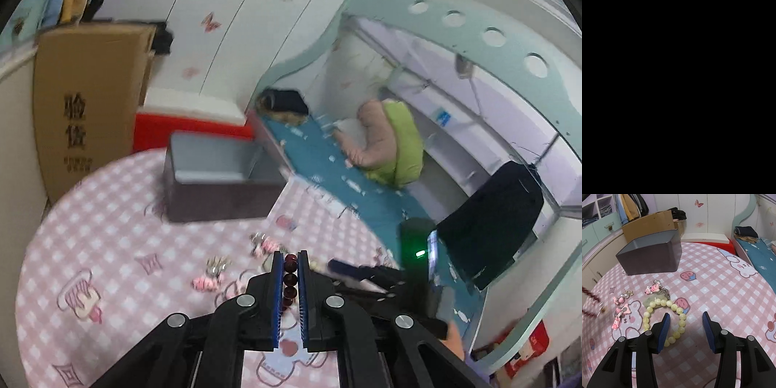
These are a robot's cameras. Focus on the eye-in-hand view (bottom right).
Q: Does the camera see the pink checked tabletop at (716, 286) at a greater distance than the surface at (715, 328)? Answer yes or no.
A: Yes.
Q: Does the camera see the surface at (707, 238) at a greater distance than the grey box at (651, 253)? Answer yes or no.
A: Yes.
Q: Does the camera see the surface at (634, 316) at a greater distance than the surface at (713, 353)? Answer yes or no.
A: Yes.
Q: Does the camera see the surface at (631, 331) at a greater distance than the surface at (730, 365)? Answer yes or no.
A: Yes.
